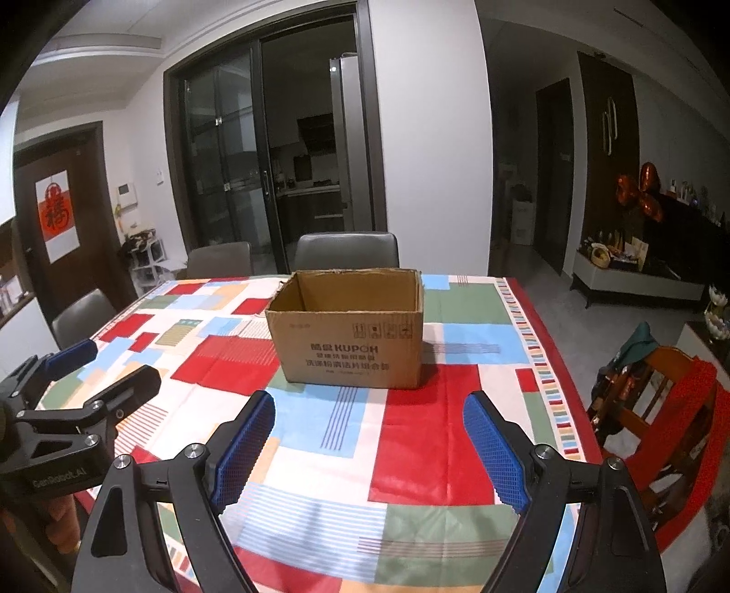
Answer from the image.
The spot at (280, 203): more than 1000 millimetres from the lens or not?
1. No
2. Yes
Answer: 2
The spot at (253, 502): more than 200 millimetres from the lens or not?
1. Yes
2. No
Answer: 1
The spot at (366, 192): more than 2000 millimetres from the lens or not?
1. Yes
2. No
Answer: 2
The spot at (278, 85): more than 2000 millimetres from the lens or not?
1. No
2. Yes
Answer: 2
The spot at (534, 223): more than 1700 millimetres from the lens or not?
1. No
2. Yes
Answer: 2
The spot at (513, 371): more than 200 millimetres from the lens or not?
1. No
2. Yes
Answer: 2
